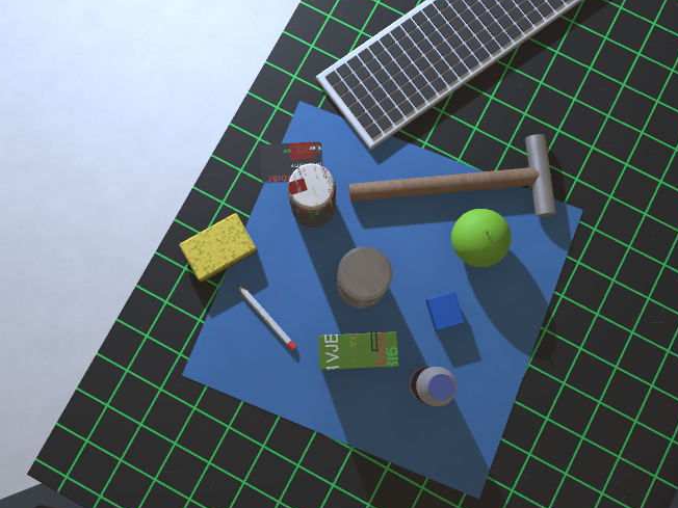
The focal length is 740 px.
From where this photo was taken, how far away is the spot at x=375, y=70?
1039mm
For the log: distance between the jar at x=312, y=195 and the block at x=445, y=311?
240mm
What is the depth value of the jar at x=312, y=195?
903mm
